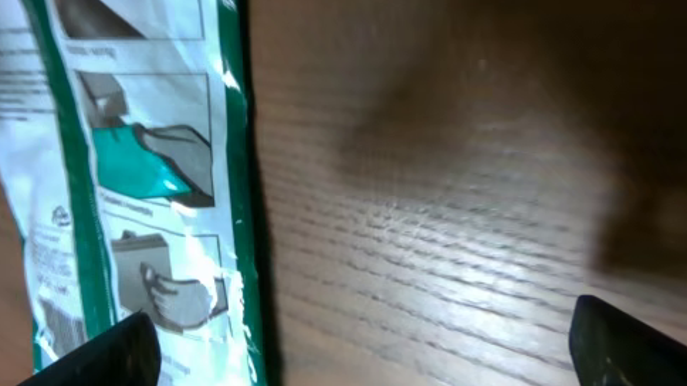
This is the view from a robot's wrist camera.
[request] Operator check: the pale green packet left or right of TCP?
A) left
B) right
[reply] A)
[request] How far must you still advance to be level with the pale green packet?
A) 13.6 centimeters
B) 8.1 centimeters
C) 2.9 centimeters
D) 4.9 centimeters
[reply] B)
